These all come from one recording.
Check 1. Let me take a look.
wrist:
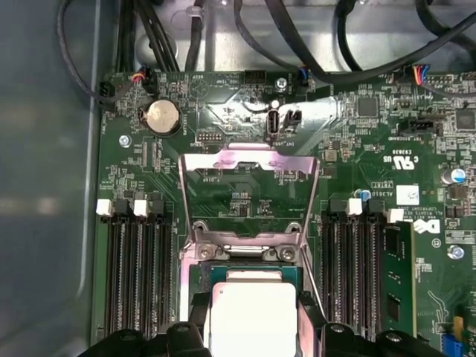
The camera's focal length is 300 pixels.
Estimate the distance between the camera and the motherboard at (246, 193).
Roughly 17.5cm.
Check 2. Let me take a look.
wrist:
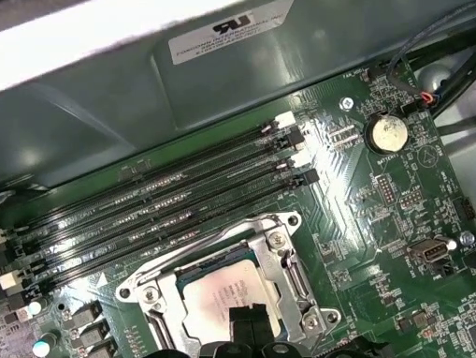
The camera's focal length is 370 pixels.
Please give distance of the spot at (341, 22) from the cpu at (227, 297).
Roughly 13.3cm.
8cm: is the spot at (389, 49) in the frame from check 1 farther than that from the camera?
Yes.
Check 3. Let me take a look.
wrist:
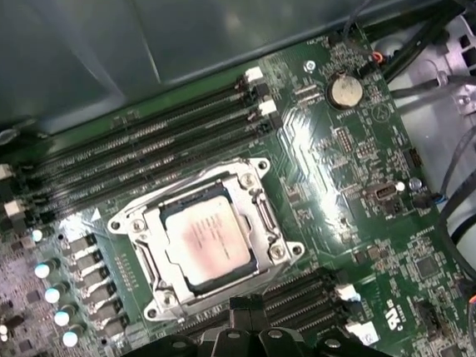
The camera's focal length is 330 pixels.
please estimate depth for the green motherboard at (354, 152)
Roughly 21.1cm.
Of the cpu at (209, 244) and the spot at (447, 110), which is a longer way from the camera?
The spot at (447, 110).
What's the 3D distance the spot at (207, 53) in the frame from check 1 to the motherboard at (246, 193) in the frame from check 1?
Roughly 10.0cm.
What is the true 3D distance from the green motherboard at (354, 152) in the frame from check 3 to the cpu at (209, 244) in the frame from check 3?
Roughly 10.7cm.
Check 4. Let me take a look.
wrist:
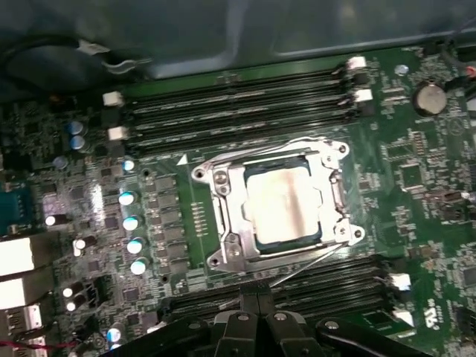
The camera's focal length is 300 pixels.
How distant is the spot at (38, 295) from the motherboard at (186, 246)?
Roughly 8.4cm.
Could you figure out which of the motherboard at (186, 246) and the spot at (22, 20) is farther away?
The motherboard at (186, 246).
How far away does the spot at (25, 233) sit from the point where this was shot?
Roughly 17.1cm.
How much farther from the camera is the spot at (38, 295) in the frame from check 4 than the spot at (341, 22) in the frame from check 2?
4.4cm.
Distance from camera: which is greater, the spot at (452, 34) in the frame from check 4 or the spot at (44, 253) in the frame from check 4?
The spot at (452, 34) in the frame from check 4.
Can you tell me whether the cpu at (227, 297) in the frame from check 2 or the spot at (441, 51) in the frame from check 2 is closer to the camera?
The cpu at (227, 297) in the frame from check 2.
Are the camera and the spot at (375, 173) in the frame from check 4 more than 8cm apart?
Yes.
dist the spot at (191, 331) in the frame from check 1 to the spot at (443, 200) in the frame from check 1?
Roughly 15.9cm.
